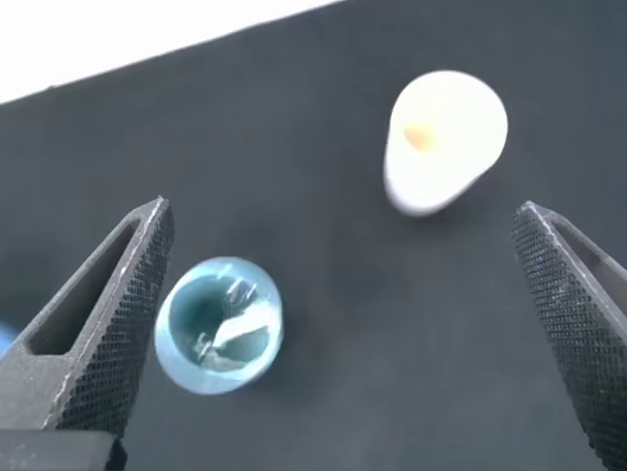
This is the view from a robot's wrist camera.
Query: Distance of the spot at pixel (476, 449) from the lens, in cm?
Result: 33 cm
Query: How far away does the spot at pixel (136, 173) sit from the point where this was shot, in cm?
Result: 41 cm
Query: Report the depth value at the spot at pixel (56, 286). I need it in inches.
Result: 15 in
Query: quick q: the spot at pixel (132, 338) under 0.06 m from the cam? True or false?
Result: false
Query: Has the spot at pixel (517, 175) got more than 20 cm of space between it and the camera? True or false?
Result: true
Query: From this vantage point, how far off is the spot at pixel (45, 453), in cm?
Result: 6 cm
